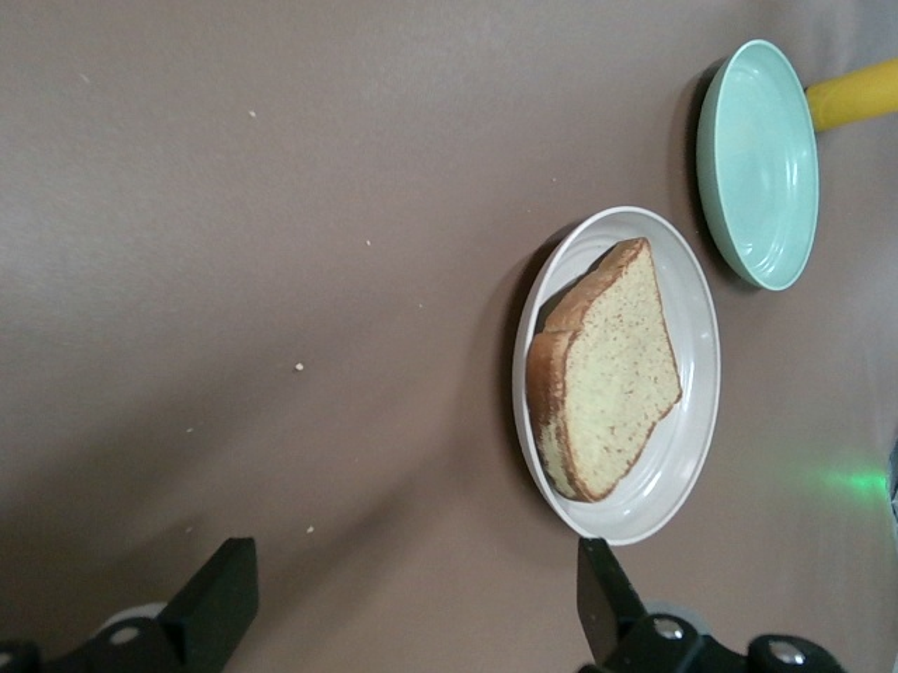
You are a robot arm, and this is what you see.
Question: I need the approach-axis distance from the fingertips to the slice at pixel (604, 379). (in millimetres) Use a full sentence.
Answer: The axial distance from the jaws to the slice at pixel (604, 379) is 126 millimetres.

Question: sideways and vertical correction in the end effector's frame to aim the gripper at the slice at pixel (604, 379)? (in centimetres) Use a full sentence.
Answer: The alignment correction needed for the slice at pixel (604, 379) in gripper coordinates is 9 centimetres right and 3 centimetres up.

